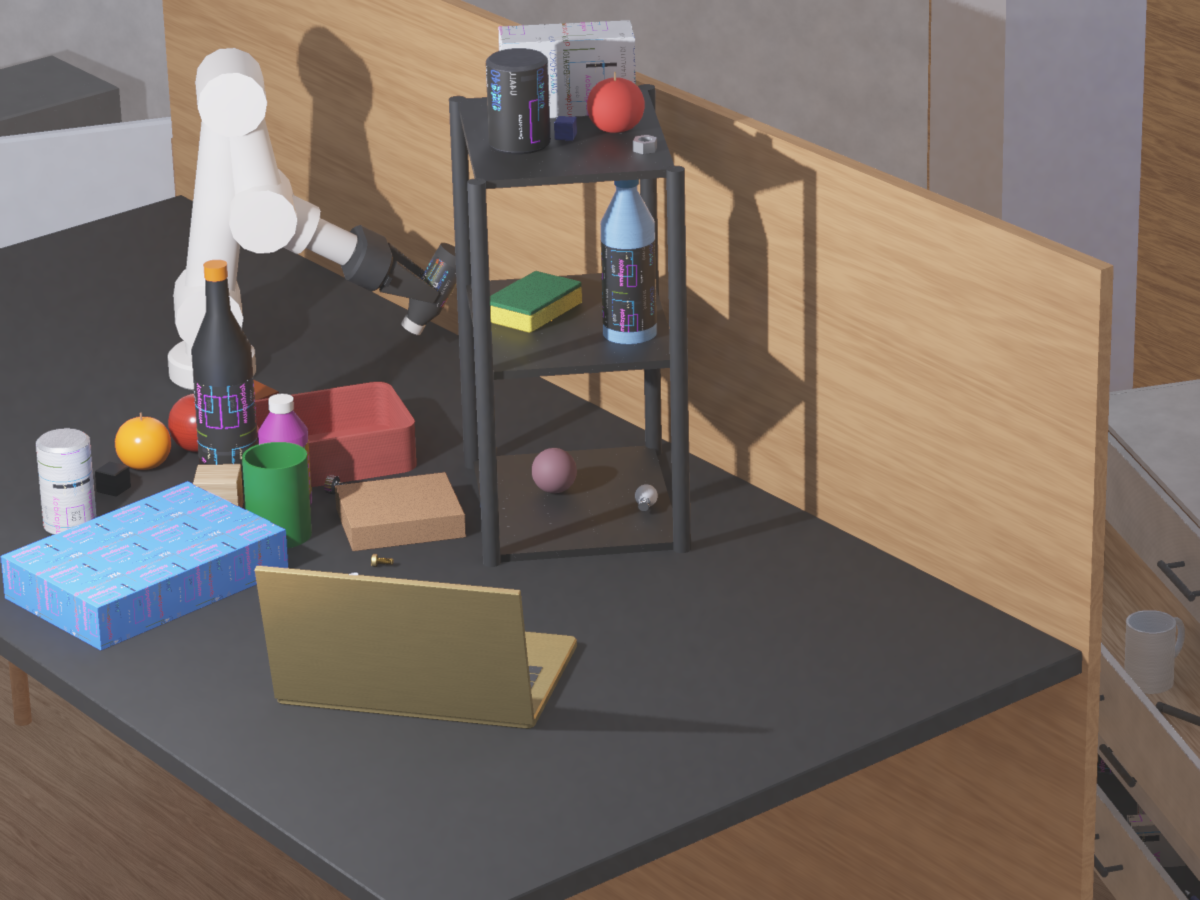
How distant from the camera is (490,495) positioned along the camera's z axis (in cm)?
486.2

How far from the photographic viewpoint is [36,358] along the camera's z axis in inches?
216.68

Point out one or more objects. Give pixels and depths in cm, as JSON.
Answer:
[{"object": "bulb", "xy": [645, 497], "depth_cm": 499.7}, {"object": "cube", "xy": [565, 128], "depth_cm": 480.5}]

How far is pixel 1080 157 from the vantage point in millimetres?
5871

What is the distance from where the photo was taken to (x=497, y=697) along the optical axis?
14.825ft

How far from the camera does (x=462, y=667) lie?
177.31 inches

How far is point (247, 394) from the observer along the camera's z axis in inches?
199.30

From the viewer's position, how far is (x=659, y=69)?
725.8cm

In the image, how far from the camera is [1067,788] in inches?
187.68

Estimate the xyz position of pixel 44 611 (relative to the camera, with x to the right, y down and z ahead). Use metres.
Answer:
(-0.663, 0.193, 4.800)

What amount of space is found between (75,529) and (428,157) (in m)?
0.861

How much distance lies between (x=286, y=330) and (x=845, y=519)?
988 mm

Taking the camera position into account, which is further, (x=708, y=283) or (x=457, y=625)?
(x=708, y=283)

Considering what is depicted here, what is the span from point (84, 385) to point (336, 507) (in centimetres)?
53.8

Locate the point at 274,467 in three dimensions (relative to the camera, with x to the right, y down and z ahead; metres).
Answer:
(-0.404, 0.022, 4.998)

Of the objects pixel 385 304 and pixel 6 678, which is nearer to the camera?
pixel 385 304

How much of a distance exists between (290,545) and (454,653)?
1.736ft

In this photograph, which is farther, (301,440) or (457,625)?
(301,440)
